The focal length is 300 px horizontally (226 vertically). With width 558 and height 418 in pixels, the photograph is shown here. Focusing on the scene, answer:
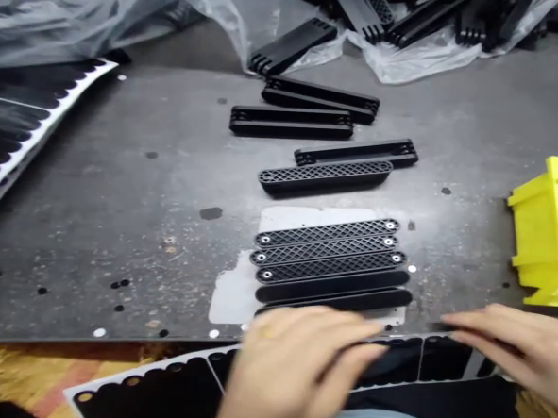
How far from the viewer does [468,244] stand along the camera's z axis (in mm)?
283

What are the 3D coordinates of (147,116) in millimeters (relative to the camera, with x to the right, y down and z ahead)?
(-137, -132, 388)

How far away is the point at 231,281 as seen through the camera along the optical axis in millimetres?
300

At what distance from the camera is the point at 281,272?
0.264 meters

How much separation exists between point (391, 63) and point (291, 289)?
1.265 ft

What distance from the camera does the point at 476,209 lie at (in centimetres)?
29.6

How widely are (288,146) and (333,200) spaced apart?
10.1 centimetres

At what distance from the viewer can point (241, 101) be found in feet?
1.261

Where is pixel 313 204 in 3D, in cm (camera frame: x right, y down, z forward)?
(3.8, -0.6, 32.3)

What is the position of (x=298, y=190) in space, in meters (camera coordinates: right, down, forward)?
(0.023, -0.025, 0.327)

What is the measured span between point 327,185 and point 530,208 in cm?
21.6

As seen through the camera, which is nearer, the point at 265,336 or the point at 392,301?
the point at 265,336

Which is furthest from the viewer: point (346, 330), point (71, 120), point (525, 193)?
point (71, 120)

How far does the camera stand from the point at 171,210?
1.111 feet

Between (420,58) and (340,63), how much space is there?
0.105m

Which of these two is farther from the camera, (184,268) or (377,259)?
(184,268)

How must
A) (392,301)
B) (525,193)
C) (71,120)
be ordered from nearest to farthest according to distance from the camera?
(392,301) < (525,193) < (71,120)

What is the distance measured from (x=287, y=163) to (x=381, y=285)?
20.2cm

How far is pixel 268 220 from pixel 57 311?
0.688ft

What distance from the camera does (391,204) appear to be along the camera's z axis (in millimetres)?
311

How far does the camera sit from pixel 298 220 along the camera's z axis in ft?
1.039

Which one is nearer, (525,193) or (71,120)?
(525,193)

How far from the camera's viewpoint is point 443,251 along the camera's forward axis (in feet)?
0.928
